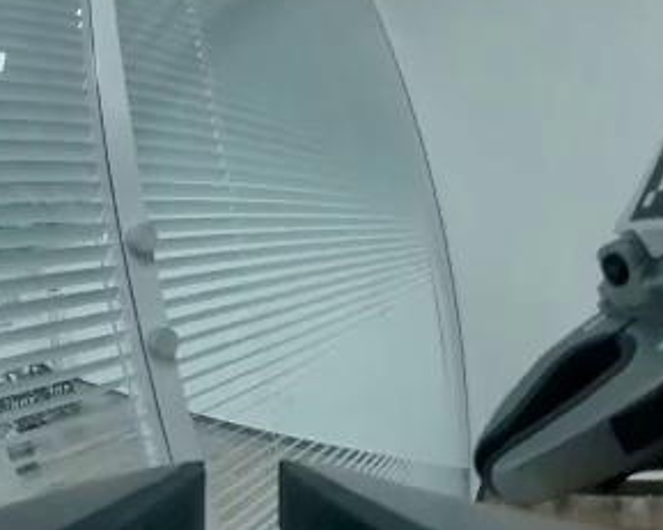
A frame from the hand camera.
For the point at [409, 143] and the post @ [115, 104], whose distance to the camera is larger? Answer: point at [409, 143]
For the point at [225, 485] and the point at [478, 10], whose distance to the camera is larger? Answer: point at [478, 10]
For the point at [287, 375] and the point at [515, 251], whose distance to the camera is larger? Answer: point at [515, 251]
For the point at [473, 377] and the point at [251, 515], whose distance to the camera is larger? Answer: point at [473, 377]
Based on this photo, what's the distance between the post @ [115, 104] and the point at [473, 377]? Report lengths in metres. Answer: 1.129
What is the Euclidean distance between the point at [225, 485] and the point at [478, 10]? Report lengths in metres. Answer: 1.468
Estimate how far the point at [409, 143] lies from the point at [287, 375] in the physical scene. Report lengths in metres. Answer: 0.799
